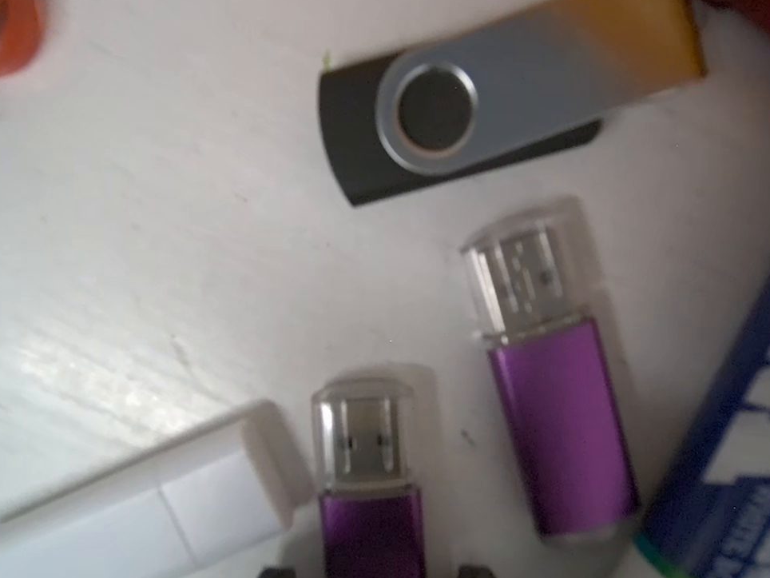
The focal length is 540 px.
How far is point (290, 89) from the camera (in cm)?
8.9
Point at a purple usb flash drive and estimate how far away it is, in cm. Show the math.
Location: (372, 506)
Edge pixels: (323, 539), (423, 530)
Apparent size = sqrt((423 - 323)**2 + (539 - 530)**2) = 100 px
True size ~ 1.7 cm
Depth = focal length * true size / apparent size = 540 * 1.7 / 100 = 9.2 cm
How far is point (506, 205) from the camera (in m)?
0.09
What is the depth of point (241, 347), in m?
0.09
